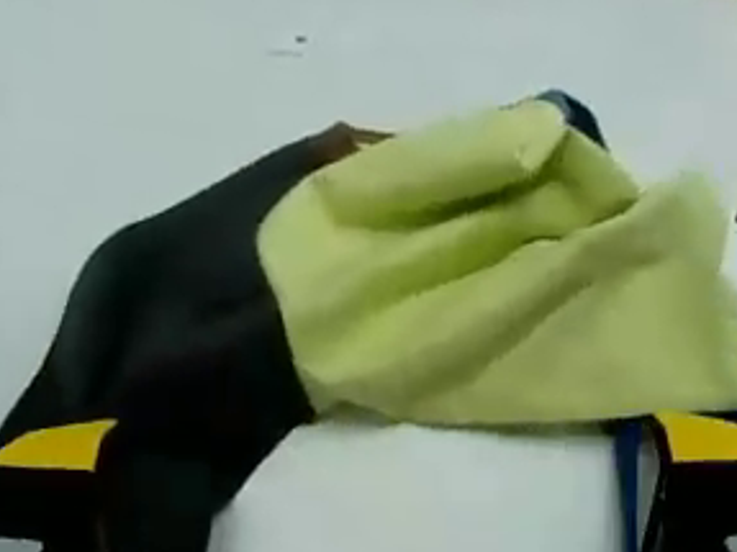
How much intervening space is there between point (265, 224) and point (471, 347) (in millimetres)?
107

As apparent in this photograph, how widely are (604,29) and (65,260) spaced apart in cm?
63.7

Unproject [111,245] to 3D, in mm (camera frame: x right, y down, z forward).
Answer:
(-116, -10, 227)

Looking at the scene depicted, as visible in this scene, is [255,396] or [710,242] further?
[710,242]

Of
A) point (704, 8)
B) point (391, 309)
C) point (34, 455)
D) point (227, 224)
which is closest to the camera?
point (34, 455)

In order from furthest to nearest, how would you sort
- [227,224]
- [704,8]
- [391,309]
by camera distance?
[704,8] → [227,224] → [391,309]

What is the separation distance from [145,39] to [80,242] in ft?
0.858

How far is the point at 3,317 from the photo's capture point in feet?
0.692

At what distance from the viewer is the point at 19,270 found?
9.06 inches

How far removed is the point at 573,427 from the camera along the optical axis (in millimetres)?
209

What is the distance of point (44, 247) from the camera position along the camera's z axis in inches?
9.56

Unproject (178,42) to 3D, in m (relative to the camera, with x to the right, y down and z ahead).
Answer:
(-0.167, -0.196, 0.420)

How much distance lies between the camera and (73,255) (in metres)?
0.243

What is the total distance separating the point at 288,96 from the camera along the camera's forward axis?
0.371m

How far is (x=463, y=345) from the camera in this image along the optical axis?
202 millimetres

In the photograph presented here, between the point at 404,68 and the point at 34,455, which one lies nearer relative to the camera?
the point at 34,455

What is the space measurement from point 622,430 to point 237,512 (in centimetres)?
15.2

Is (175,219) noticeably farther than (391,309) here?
Yes

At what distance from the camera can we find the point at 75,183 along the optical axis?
280 millimetres

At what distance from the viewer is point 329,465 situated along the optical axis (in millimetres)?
191

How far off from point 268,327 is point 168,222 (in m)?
0.089

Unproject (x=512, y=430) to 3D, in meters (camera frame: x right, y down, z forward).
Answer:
(0.056, 0.063, 0.207)

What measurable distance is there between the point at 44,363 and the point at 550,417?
0.203 metres
